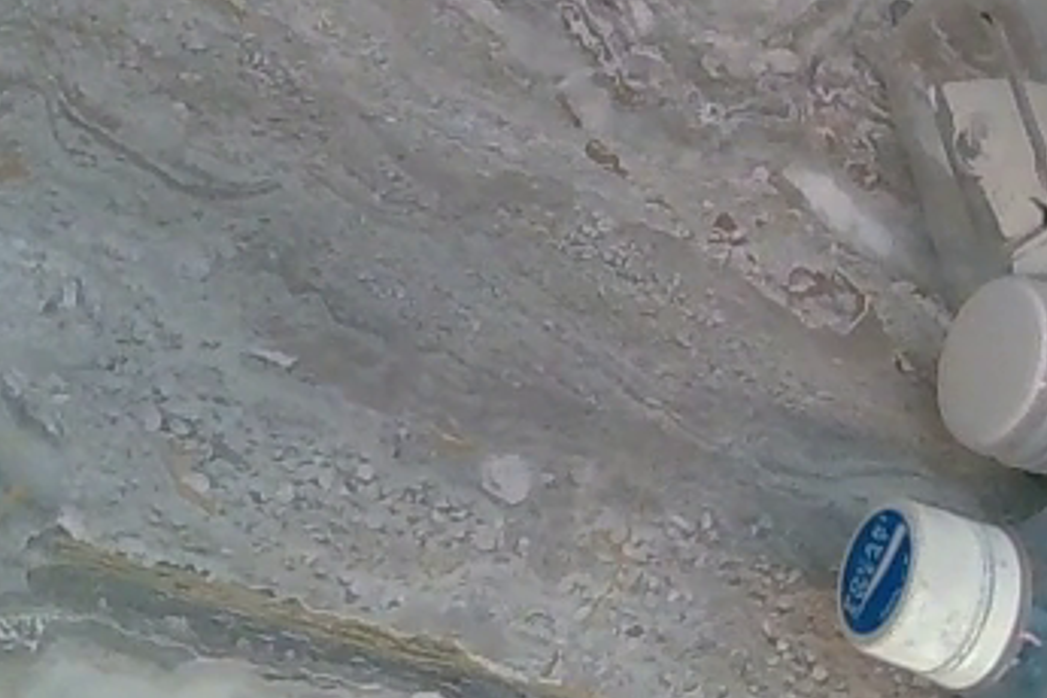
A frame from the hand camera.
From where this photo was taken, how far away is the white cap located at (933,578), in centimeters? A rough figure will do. 21
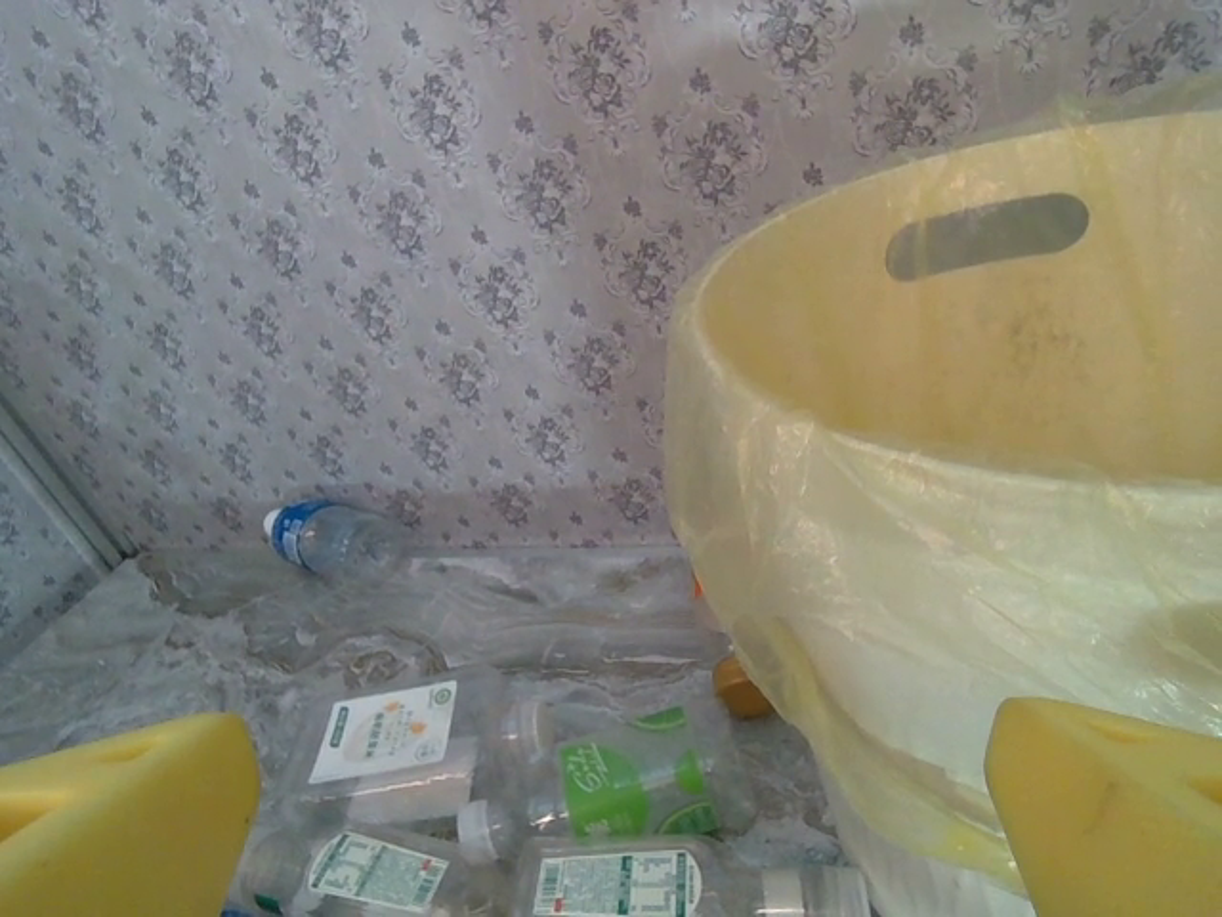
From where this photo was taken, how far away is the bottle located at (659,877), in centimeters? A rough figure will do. 34
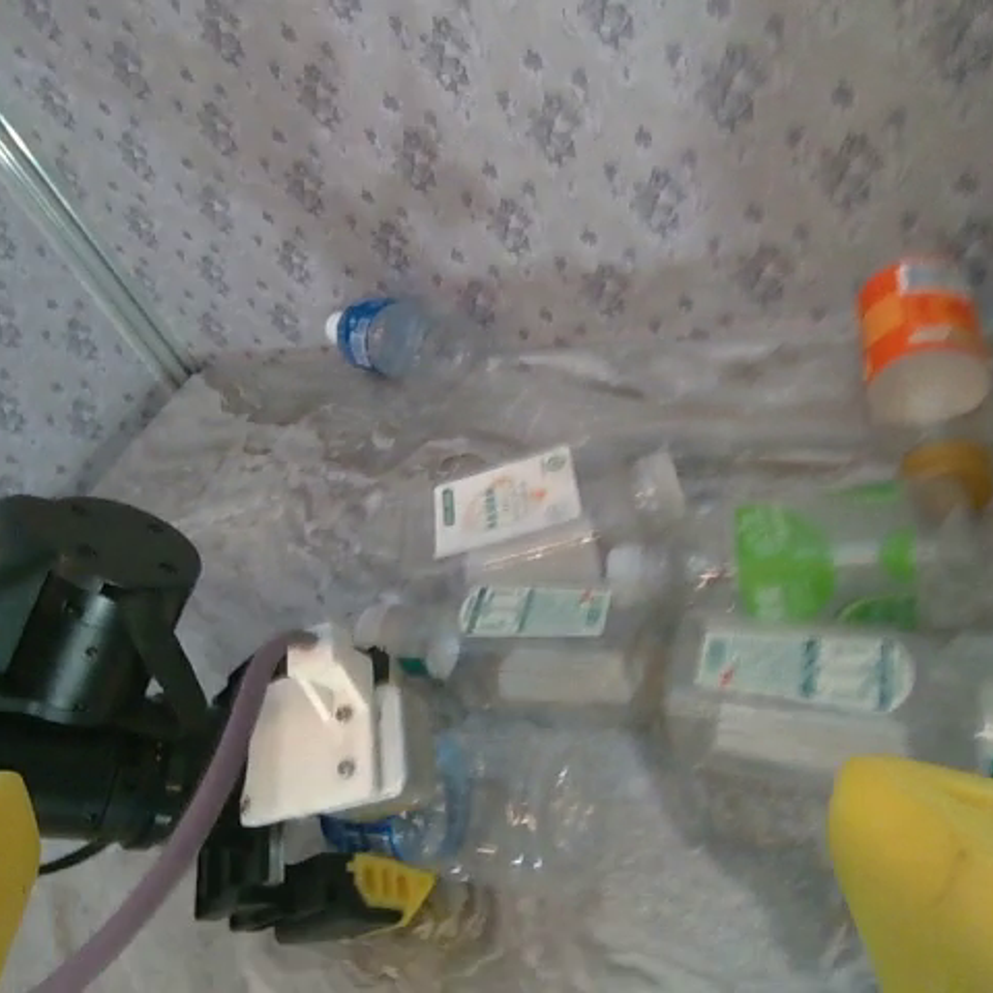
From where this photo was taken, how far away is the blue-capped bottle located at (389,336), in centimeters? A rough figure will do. 69
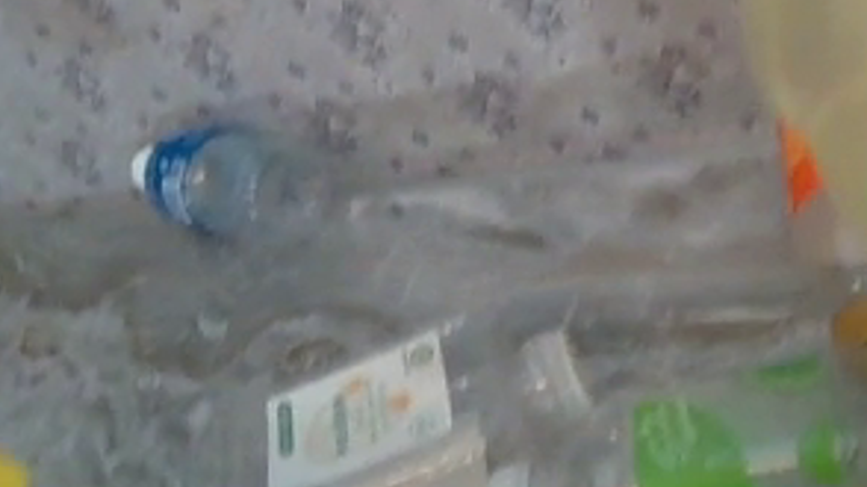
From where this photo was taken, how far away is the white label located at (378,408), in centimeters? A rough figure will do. 50
